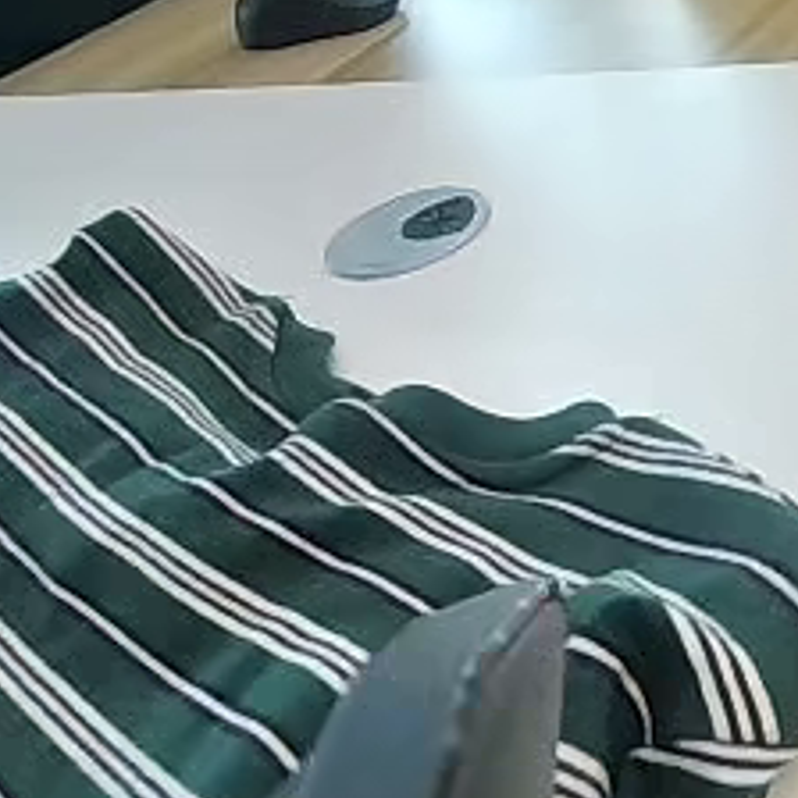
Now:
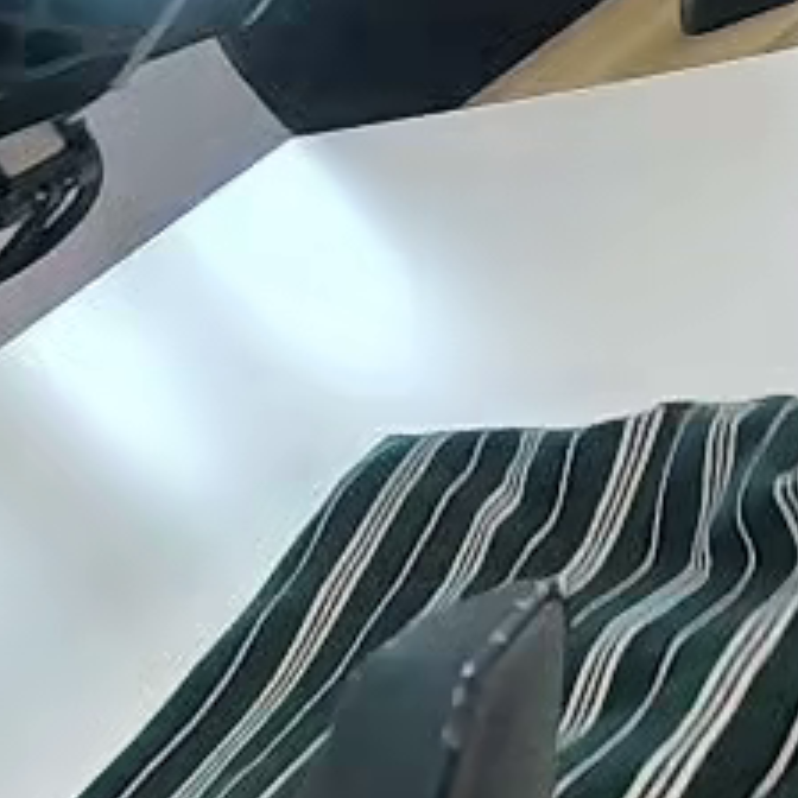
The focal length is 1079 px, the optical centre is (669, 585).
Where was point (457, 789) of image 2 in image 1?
on the gripper
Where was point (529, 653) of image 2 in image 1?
on the gripper
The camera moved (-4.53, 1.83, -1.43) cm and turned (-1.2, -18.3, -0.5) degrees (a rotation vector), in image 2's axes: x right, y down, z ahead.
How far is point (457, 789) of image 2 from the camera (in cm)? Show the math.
Same point in image 1: it moves with the camera, so can't triangulate
Depth by eye ≈ 6.6 cm
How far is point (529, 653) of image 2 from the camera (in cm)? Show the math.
Same point in image 1: it moves with the camera, so can't triangulate
Depth by eye ≈ 8.5 cm
